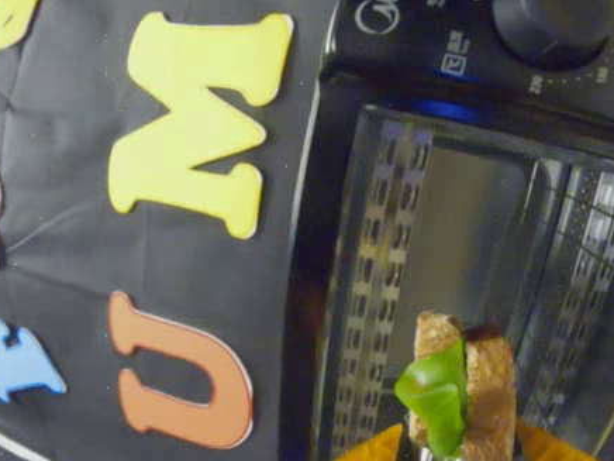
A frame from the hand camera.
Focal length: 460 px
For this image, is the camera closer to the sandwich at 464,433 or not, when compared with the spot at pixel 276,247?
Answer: Yep.
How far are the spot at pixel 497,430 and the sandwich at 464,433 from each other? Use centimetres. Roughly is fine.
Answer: About 1cm.
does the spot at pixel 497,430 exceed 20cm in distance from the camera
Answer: Nope.
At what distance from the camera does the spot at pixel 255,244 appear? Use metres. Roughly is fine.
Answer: About 0.72m.
